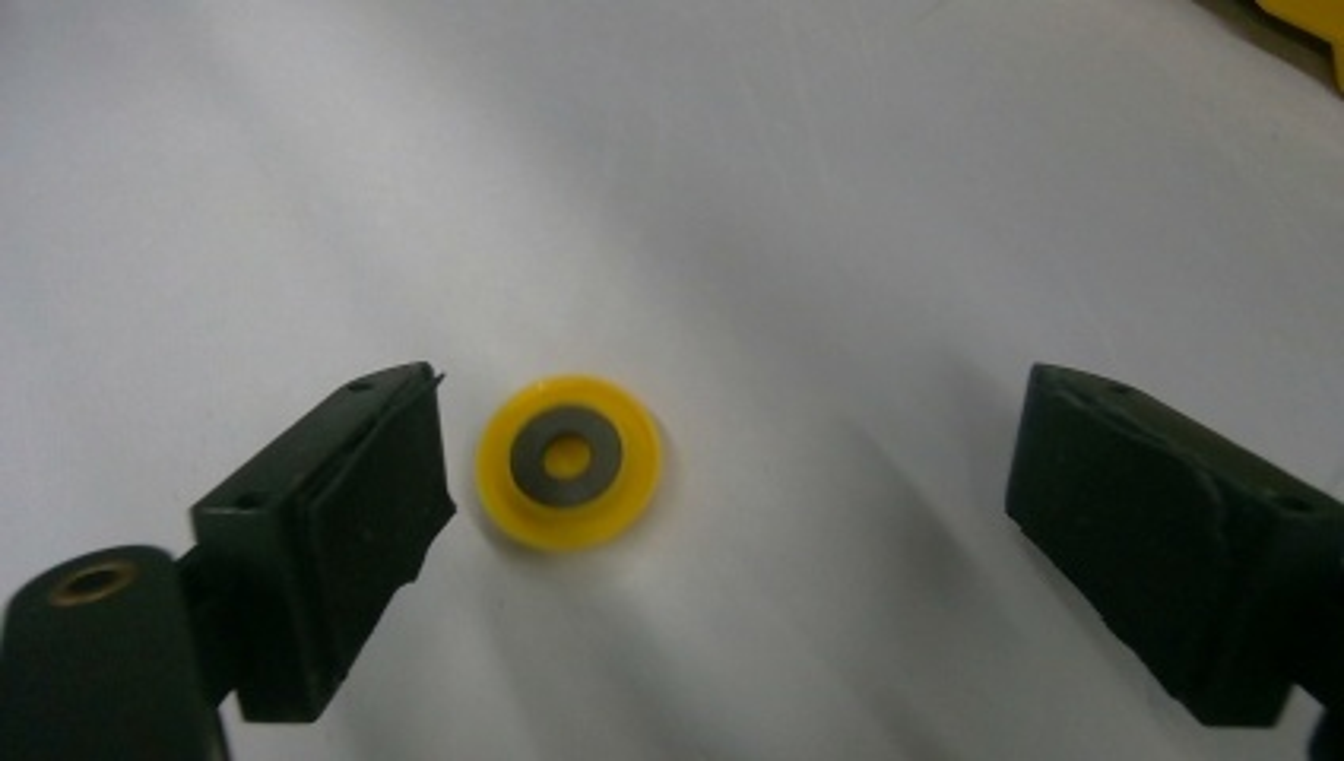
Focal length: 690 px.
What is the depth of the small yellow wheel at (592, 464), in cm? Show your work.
Real span: about 3.0 cm
Opposite edges: (477, 464), (657, 464)
Span in pixels = 657 - 477 = 180 px
Depth = focal length * real span / span in pixels = 690 * 3.0 / 180 = 11.5 cm
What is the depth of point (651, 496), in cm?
11.2
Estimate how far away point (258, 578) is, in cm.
6.1
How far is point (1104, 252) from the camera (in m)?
0.13
